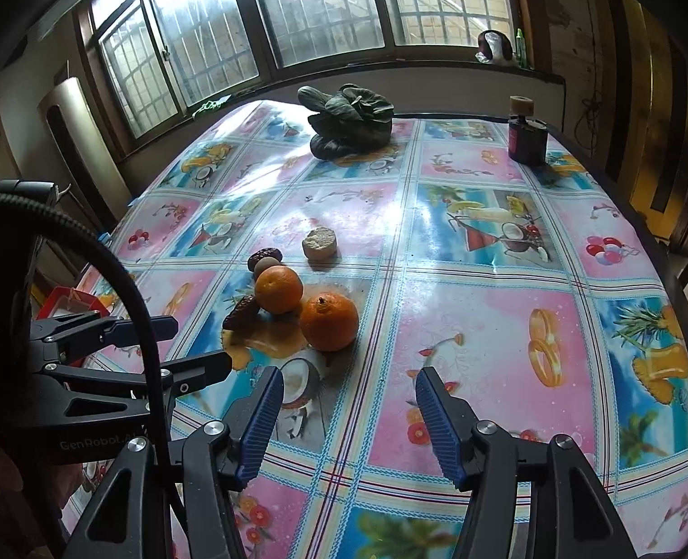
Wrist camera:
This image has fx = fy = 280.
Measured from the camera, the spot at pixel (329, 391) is 15 centimeters away.
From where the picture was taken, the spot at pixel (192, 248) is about 30 centimeters away.
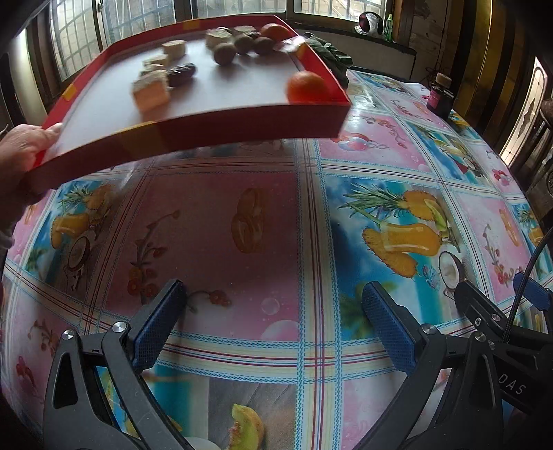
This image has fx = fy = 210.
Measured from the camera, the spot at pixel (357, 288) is 11 centimeters away.
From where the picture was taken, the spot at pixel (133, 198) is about 16 centimeters away.
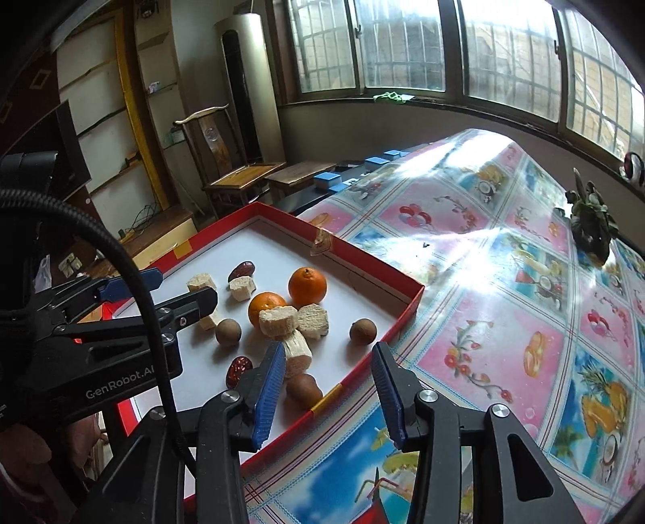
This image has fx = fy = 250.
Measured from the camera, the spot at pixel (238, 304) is 23 centimeters away.
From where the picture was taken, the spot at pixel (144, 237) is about 139 centimeters away.
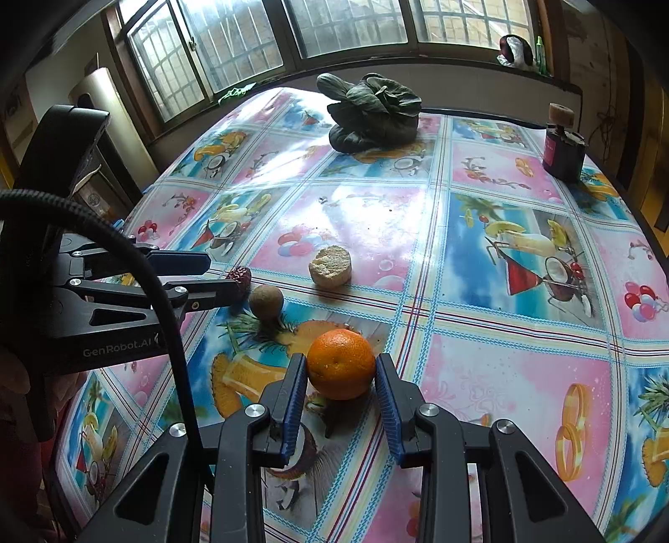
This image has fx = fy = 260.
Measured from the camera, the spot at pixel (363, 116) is 28 centimeters away.
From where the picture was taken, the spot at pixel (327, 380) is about 11 centimeters away.
